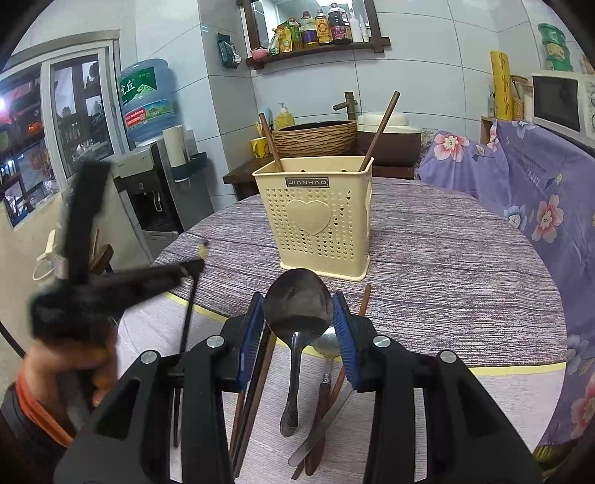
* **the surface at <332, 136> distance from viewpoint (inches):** 31.4
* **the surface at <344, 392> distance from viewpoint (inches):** 7.2
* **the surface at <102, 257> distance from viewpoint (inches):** 18.8
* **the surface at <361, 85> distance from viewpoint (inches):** 37.8
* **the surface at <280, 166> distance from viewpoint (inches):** 12.7
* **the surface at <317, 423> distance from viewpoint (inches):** 6.1
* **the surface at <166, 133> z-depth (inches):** 28.9
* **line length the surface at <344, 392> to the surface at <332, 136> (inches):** 32.3
